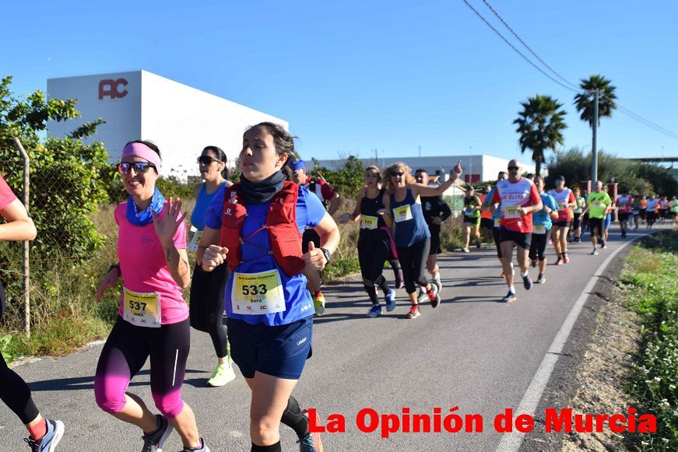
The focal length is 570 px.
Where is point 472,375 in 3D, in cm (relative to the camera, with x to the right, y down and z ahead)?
(121, 135, 514)

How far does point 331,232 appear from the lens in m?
3.08

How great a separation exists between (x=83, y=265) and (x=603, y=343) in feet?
20.8

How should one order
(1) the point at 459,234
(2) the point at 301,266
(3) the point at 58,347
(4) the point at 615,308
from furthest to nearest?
(1) the point at 459,234 → (4) the point at 615,308 → (3) the point at 58,347 → (2) the point at 301,266

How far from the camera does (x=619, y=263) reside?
45.2 feet

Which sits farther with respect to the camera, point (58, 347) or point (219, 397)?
point (58, 347)

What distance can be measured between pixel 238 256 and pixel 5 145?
538 cm

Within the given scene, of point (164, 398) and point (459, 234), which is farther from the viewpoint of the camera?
point (459, 234)

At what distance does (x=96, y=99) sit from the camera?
36866 mm

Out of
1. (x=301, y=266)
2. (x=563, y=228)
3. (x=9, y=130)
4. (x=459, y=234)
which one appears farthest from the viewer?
(x=459, y=234)

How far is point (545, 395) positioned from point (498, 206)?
15.9 feet

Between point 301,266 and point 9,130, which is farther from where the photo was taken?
point 9,130

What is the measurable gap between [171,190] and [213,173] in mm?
11463

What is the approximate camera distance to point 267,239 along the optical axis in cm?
278

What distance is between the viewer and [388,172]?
24.3 ft

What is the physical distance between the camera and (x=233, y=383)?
4.86 m

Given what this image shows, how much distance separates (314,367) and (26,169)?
3.65 meters

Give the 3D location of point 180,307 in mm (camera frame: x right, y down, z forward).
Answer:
(-897, 464, 3210)

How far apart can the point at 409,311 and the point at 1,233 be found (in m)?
5.80

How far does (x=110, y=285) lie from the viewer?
3474 millimetres

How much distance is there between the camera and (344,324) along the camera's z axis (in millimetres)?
7211

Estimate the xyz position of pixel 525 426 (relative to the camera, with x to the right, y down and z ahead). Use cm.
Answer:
(131, 141, 400)

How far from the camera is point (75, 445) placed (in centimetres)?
362
